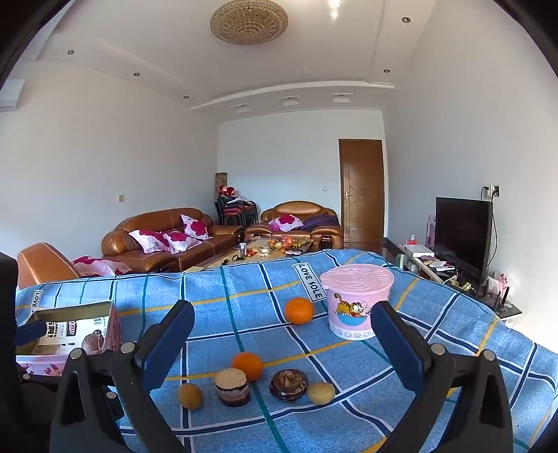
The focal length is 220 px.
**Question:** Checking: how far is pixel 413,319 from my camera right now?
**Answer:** Roughly 25cm.

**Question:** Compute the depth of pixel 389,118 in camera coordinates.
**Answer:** Roughly 306cm.

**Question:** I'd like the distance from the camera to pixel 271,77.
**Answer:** Roughly 262cm.

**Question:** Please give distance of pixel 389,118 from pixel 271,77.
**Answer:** Roughly 218cm.

